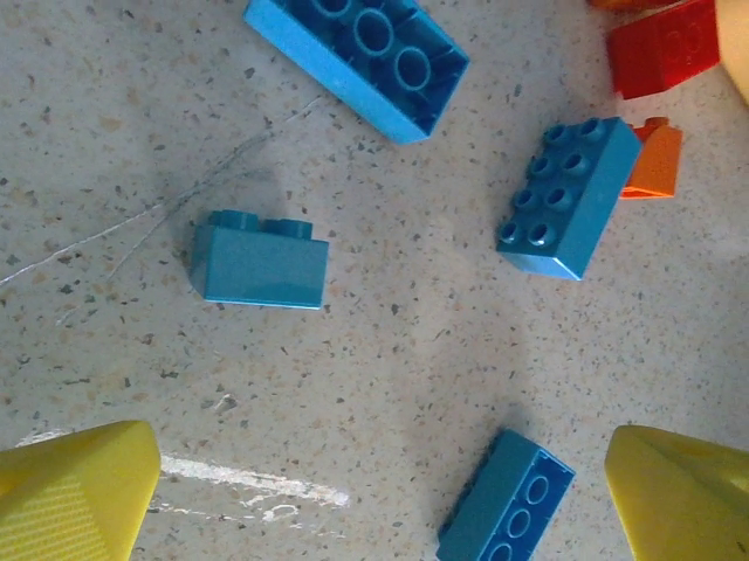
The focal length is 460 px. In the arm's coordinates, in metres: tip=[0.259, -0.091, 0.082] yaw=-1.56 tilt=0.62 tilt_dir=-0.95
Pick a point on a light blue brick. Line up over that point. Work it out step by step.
Light blue brick: pixel (500, 520)
Spot straight below the gripper: (275, 356)
Offset right in the picture ≈ 0.083 m
Offset up in the picture ≈ -0.075 m
Picture right, in the arm's axes = (cos(yaw), sin(yaw)) = (cos(-1.56), sin(-1.56)) = (0.011, -1.000)
Picture up, in the arm's axes = (-sin(yaw), cos(yaw)) = (1.000, 0.011)
Move = offset right * picture right + offset up * picture up = 0.083 * (0.011, -1.000) + (-0.075) * (1.000, 0.011) = (-0.074, -0.084) m
Target = tip + move = (0.259, -0.091) + (-0.074, -0.084) = (0.185, -0.175) m
Length of the move = sqrt((-0.074)^2 + (-0.084)^2) = 0.112 m
Already lined up (within 0.02 m)? 0.112 >= 0.02, so no
